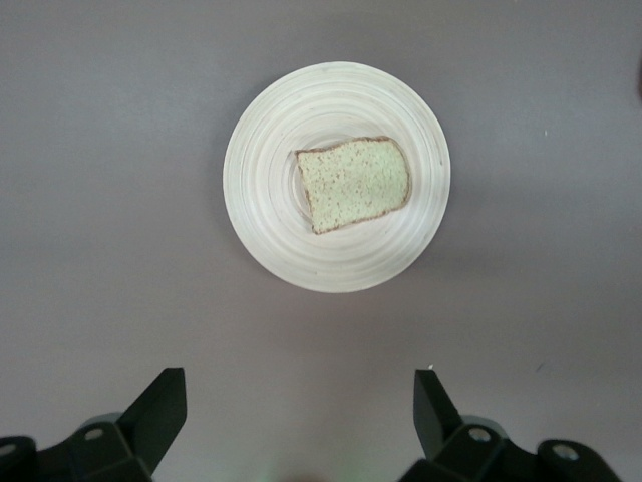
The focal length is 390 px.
Prompt: If the gripper's fingertips can go 540mm, is the bread close enough to reach in a straight line? Return a boolean.
Response: true

Prompt: Assuming the gripper stays put, which way should the plate near (271, 201) be moved to align with it? Answer left or right.
Response: right

Prompt: Moving 800mm along the pointing direction, do the gripper's fingertips overshoot the plate near (271, 201)? Return a boolean.
Response: true

Prompt: In which vertical direction within the image would the gripper move away from the plate near (271, 201)?
Response: down

